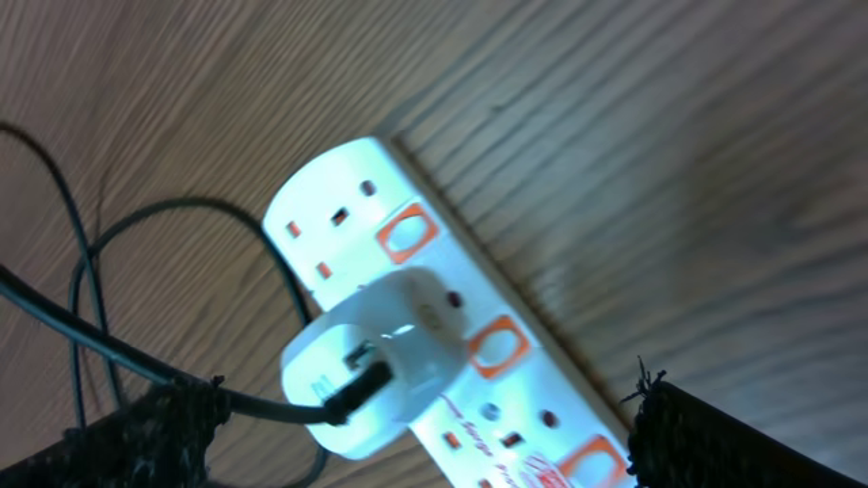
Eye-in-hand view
Moving straight along its axis, the tool tip reaches the level of the plug at 381,327 after four centimetres.
Relative to the end effector, the plug at 381,327 falls on the left.
